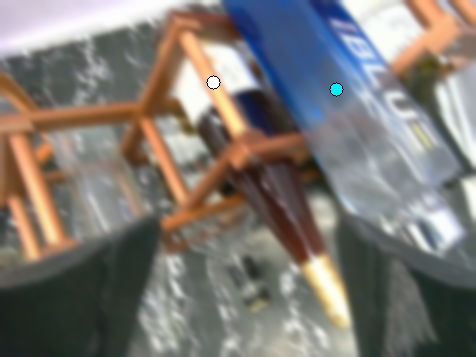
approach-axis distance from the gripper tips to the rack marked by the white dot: 4.7 inches
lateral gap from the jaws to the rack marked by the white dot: left by 1.1 inches
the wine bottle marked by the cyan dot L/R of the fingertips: right
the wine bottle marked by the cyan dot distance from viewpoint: 8.2 inches
